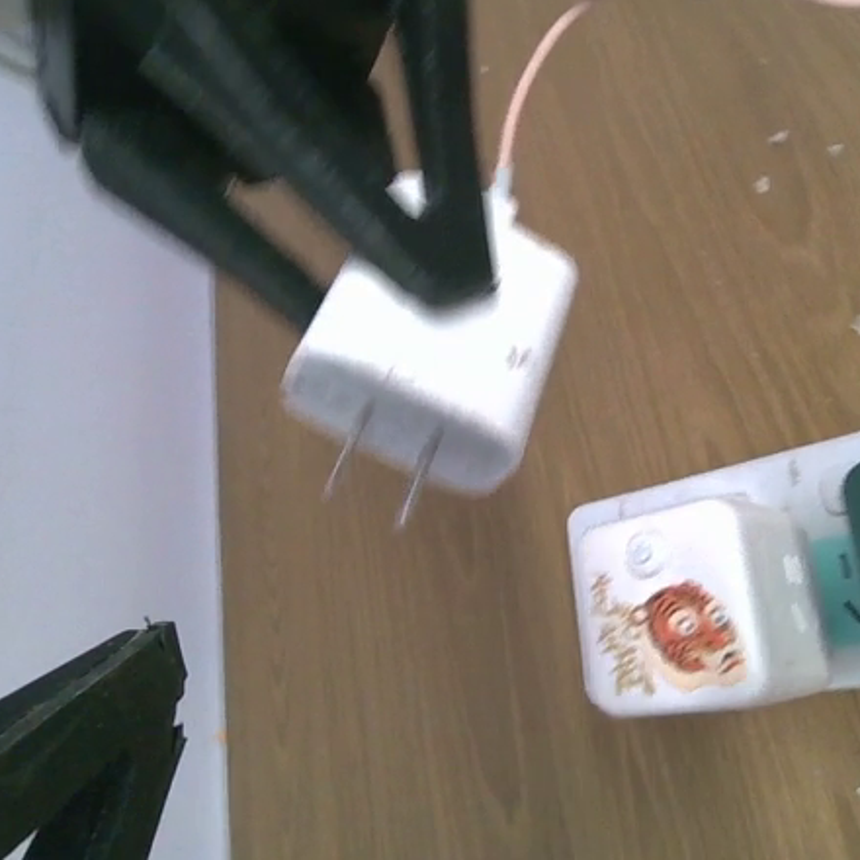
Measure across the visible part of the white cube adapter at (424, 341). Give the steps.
Actual size ≈ 4.0 cm
Opposite edges: (328, 292), (538, 400)
Size in the image = √((538 - 328)² + (400 - 292)²) = 236 px
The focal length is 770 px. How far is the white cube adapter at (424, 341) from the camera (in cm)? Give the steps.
Depth = focal length · actual size / size in the image = 770 · 4.0 / 236 = 13.1 cm
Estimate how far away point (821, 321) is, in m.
0.299
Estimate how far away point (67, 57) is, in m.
0.139
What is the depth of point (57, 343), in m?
0.548
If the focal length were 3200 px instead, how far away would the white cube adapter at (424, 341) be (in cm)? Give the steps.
Depth = focal length · actual size / size in the image = 3200 · 4.0 / 236 = 54.2 cm
